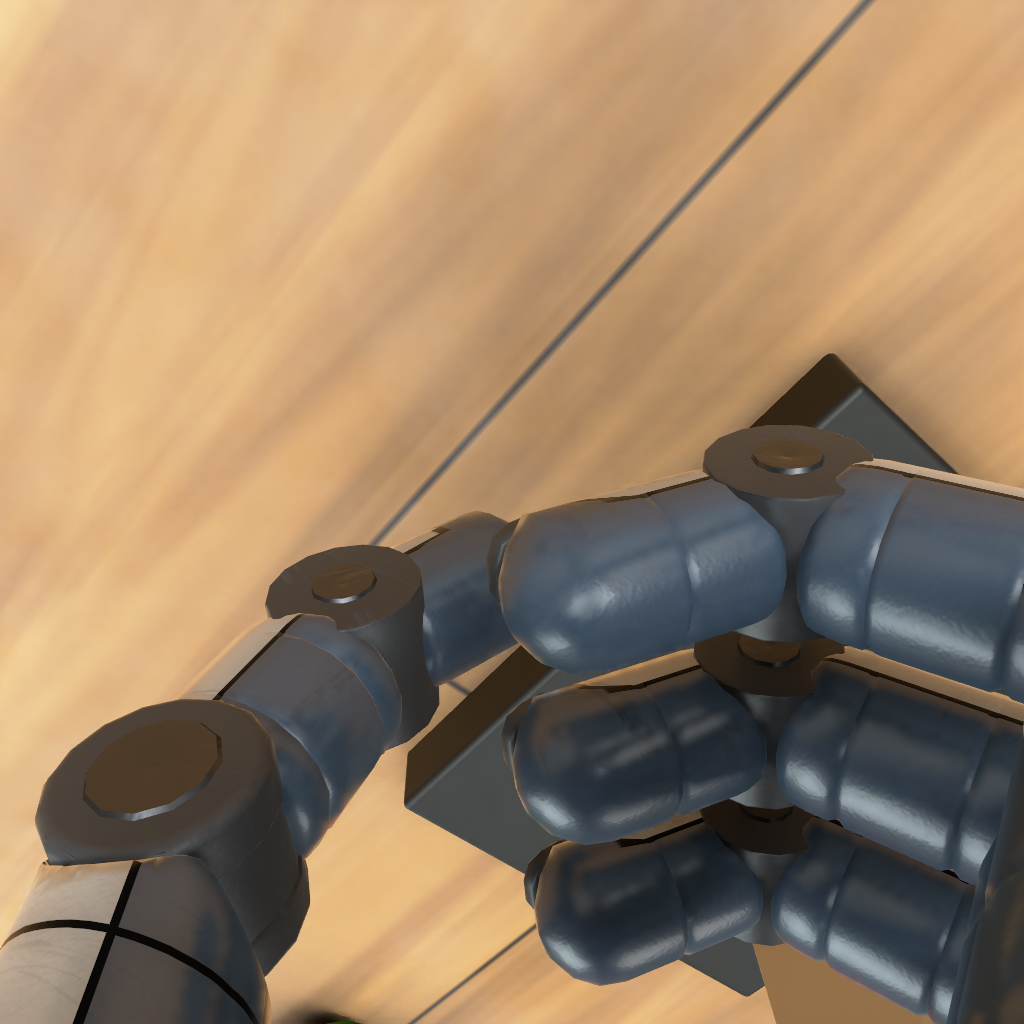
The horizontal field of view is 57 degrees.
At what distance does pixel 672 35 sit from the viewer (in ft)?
0.598

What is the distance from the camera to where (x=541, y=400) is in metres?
0.219

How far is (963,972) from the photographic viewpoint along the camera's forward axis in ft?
0.243

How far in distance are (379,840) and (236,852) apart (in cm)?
21.5

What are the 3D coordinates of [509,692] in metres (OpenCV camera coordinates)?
(-0.001, 0.047, 0.243)

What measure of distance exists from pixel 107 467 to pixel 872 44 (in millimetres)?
189

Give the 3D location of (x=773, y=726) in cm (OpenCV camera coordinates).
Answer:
(2.7, 2.2, 9.7)

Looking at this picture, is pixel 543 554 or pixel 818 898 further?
pixel 818 898

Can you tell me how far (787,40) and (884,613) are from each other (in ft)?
0.478

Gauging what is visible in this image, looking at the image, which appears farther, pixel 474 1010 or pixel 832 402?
pixel 474 1010

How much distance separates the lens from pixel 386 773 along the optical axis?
0.274m

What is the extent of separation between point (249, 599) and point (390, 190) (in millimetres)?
110

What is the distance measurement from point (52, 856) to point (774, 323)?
17.9 cm

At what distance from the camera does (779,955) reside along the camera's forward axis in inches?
8.27

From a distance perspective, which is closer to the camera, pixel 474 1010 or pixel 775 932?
pixel 775 932

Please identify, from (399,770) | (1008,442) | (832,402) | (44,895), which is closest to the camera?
(44,895)

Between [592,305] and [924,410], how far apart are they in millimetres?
85

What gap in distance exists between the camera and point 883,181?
19.7 centimetres

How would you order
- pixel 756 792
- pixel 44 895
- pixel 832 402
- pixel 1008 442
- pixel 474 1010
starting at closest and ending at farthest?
pixel 44 895, pixel 756 792, pixel 832 402, pixel 1008 442, pixel 474 1010

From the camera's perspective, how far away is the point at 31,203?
0.193 meters

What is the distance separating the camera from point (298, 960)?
315 millimetres

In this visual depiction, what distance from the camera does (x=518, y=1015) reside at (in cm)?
33.4

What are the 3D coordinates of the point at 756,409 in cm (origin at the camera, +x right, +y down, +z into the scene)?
(5.8, -2.4, 22.2)
